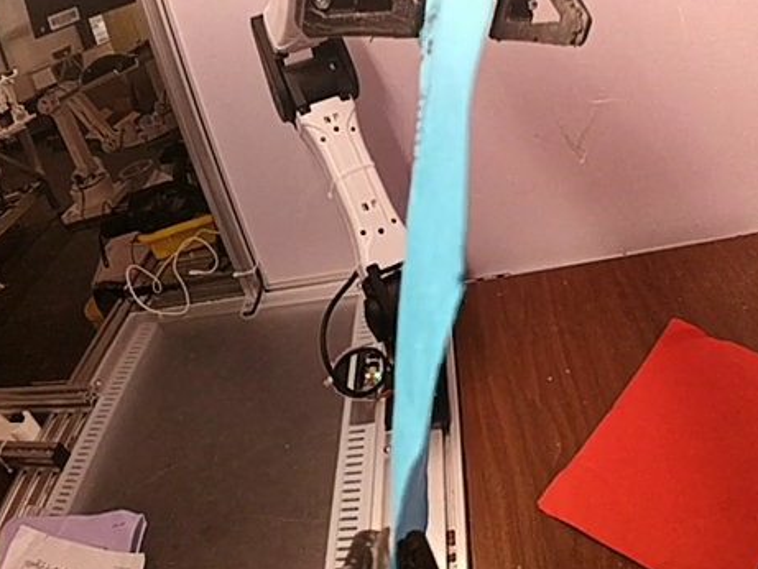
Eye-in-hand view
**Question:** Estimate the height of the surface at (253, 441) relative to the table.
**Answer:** 0.0 centimeters

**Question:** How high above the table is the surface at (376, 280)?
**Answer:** 14.9 centimeters

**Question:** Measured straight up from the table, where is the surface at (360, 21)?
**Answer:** 42.9 centimeters

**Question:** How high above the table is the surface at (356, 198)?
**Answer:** 21.3 centimeters

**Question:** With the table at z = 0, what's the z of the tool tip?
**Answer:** 37.0 centimeters

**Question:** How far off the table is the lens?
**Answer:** 46.4 centimeters

